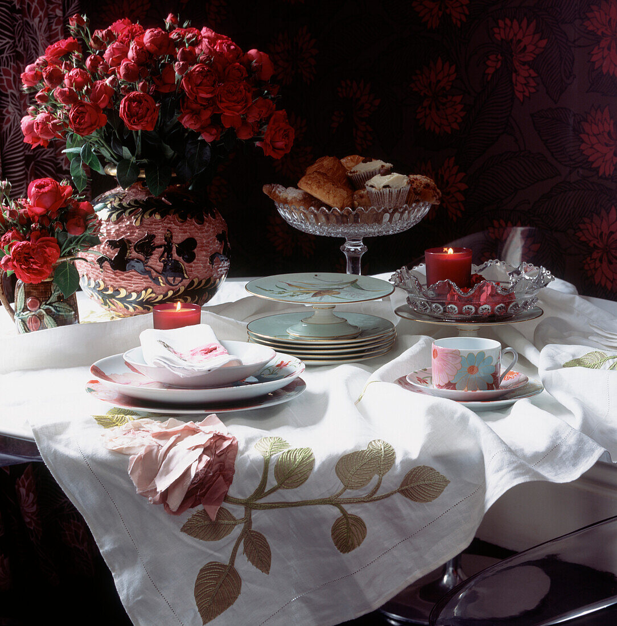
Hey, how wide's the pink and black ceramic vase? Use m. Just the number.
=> 0.23
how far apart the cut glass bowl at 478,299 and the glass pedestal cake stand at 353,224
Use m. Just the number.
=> 0.36
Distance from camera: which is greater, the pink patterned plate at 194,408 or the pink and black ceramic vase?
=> pink and black ceramic vase
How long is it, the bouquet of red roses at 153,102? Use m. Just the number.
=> 0.38
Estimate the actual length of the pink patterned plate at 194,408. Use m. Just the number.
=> 0.25
